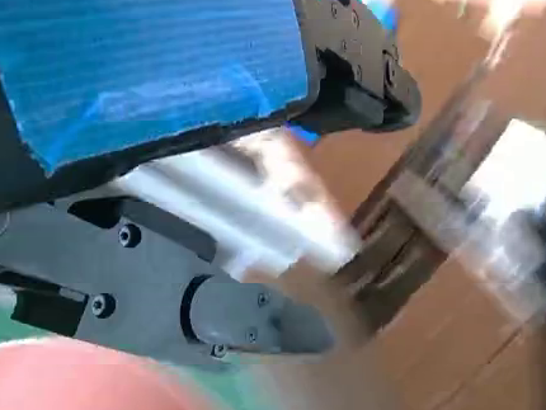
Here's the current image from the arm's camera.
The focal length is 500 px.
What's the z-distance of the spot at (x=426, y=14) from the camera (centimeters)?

Roughly 293.6 cm.

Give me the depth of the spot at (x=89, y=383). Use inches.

Roughly 11.7 in.

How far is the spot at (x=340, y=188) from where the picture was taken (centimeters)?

Roughly 310.3 cm.

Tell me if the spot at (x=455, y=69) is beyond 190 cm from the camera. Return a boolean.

True

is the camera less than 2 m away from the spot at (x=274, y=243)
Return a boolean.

True

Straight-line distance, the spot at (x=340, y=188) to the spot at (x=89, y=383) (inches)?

Roughly 112.8 in.

